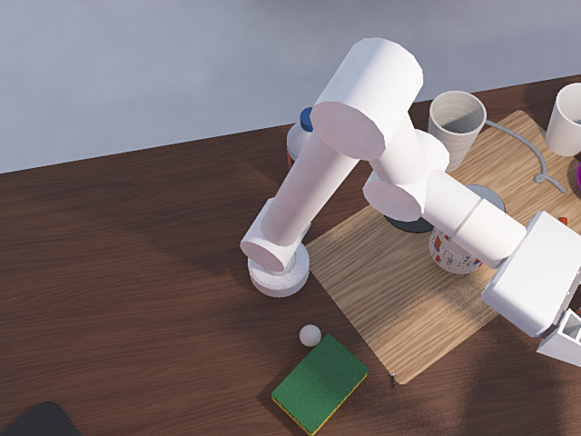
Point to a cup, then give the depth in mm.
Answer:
(457, 120), 922 mm

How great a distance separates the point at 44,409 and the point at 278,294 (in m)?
0.32

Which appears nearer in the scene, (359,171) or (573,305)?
(573,305)

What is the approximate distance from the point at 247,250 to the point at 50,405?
1.021ft

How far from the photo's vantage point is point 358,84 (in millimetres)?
453

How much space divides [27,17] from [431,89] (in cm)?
142.2

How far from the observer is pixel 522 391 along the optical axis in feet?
2.61

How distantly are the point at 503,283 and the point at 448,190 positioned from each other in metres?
0.10

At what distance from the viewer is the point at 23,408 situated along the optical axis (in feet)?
2.63

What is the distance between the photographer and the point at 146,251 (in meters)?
0.90

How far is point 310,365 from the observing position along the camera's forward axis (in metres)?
0.79

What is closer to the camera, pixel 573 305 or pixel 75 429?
pixel 75 429

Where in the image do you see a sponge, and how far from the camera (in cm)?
(320, 384), 78.1 cm

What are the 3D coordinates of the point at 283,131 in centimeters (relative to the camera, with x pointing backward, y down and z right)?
(-99.2, -13.4, -1.1)

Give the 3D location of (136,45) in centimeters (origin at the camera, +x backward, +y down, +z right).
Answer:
(-217.7, -58.4, -52.3)

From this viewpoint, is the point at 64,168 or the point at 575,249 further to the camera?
the point at 64,168

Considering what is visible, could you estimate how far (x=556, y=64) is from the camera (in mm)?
2090

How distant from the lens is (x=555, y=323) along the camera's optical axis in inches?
21.34

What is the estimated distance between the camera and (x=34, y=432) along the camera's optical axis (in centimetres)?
77.7
